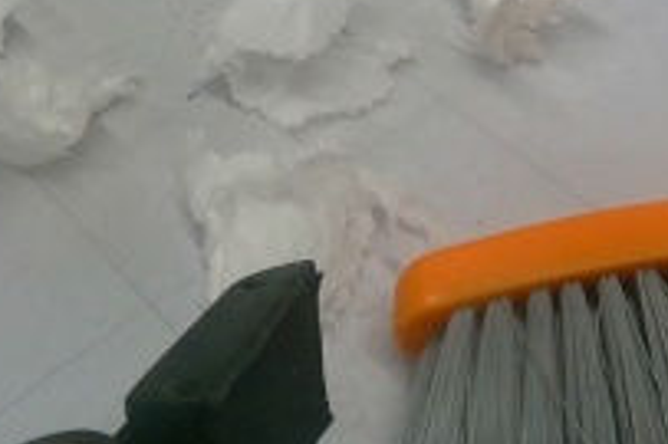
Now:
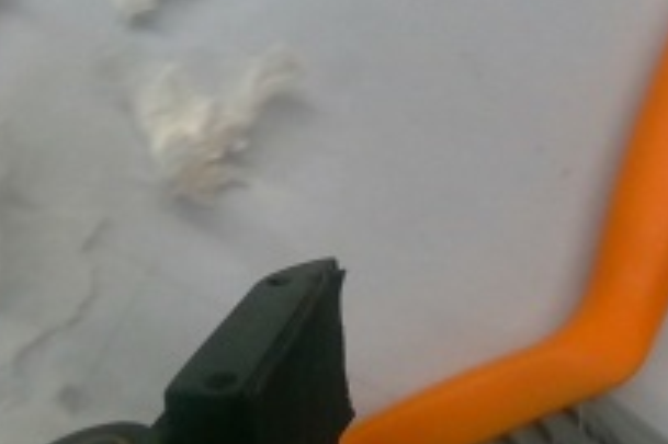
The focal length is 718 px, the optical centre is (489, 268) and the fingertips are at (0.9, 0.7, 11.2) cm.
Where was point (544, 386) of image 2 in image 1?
out of view
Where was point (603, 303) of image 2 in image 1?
out of view
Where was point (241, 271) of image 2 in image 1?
[521, 117]
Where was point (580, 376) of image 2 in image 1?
out of view
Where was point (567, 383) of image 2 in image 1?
out of view
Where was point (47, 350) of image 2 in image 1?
[330, 128]
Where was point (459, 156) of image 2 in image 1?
out of view
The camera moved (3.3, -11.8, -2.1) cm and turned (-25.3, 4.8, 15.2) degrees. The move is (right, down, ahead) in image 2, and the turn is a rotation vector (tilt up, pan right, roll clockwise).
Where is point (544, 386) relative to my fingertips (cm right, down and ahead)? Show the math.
Same point in image 1: out of view, so can't triangulate
Depth by eye ≈ 15.8 cm
Right of the camera = (x − centre x) × depth / focal length = (544 − 489) × 15.8 / 718 = 1.2 cm
Down from the camera = (y − centre y) × depth / focal length = (386 − 268) × 15.8 / 718 = 2.6 cm
From the fingertips = (right, down, depth) − fingertips = (1.2, 2.6, 15.8) − (0.9, 0.7, 11.2) = (0.3, 1.9, 4.6) cm
If I closed now, would that point be between the fingertips? no
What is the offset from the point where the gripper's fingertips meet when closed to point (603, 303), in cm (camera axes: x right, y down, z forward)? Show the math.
Same point in image 1: out of view, so can't triangulate
Depth by eye ≈ 16.3 cm
Right of the camera = (x − centre x) × depth / focal length = (603 − 489) × 16.3 / 718 = 2.6 cm
Down from the camera = (y − centre y) × depth / focal length = (303 − 268) × 16.3 / 718 = 0.8 cm
From the fingertips = (right, down, depth) − fingertips = (2.6, 0.8, 16.3) − (0.9, 0.7, 11.2) = (1.7, 0.1, 5.1) cm
If I closed now, would that point be between the fingertips? no
